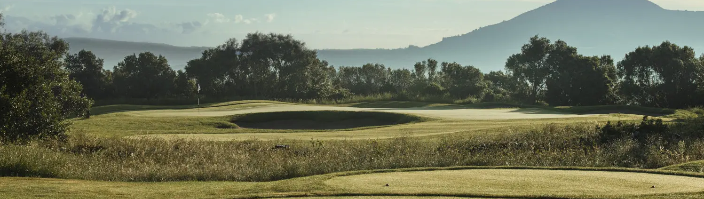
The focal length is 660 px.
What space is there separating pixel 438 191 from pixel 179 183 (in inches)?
255

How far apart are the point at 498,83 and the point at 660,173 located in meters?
64.2

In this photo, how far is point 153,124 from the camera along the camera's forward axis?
3128 centimetres

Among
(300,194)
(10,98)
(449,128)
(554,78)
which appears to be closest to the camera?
(300,194)

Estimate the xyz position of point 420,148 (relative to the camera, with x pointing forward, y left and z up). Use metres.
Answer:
(19.62, -2.05, -1.46)

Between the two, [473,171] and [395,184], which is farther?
[473,171]

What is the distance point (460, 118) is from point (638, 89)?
2801cm

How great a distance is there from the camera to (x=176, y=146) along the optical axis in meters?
21.0

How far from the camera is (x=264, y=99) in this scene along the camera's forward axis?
67313mm

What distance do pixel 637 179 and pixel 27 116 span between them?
15.5 m

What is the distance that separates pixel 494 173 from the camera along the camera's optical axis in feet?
43.5

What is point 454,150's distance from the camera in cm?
1893

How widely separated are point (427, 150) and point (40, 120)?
36.8ft

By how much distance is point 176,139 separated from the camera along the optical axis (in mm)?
22352

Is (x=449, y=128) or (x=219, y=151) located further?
(x=449, y=128)

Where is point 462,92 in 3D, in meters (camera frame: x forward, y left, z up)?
(67.81, -11.43, 0.68)

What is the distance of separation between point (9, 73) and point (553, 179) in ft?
46.2

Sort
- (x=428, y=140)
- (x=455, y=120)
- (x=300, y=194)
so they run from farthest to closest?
(x=455, y=120)
(x=428, y=140)
(x=300, y=194)

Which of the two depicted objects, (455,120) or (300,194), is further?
(455,120)

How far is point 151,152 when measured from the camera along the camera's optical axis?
2026cm

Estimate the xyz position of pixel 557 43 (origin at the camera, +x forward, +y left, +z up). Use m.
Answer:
(61.27, -19.16, 5.25)

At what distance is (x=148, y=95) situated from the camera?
67.5 metres

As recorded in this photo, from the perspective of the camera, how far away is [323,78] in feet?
239
